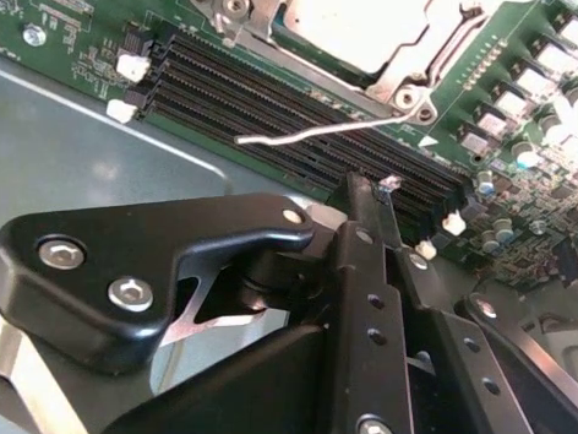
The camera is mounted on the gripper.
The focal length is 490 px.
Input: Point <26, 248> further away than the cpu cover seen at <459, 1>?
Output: no
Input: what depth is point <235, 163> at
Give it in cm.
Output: 22.2 cm
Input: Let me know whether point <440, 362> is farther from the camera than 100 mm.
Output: no
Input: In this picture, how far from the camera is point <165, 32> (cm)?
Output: 17.8 cm
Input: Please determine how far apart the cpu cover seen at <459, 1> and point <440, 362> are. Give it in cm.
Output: 12.1 cm
